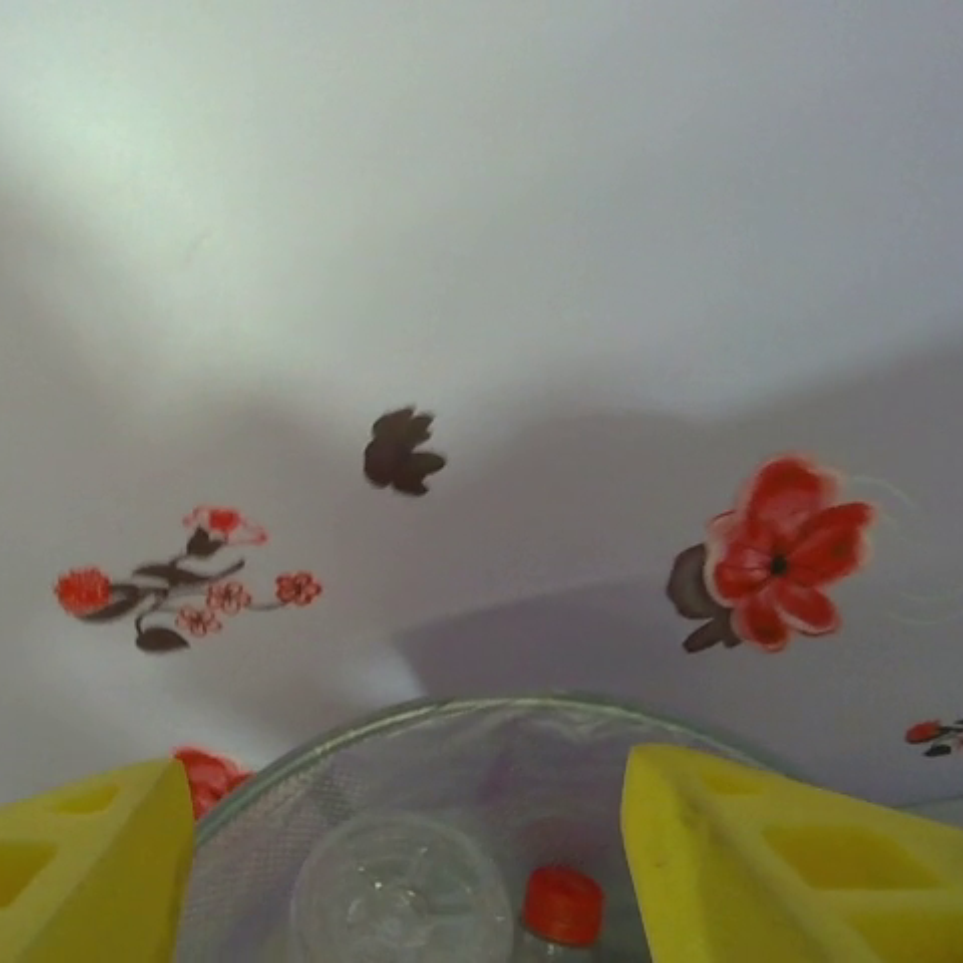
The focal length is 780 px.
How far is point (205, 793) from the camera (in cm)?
45.6
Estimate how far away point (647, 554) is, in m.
0.34
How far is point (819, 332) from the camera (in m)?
0.28
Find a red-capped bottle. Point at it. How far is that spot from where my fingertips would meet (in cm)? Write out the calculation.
Where the fingertips would meet: pixel (405, 788), depth ≈ 9.3 cm
Red-capped bottle: pixel (566, 901), depth ≈ 30.0 cm
Forward = object depth - fingertip depth = 30.0 - 9.3 = 20.7 cm
Right of the fingertips ≈ 6.6 cm
Down from the fingertips ≈ 12.6 cm
Straight-line distance = √(forward² + right² + down²) = √(20.7² + 6.6² + 12.6²) = 25.1 cm
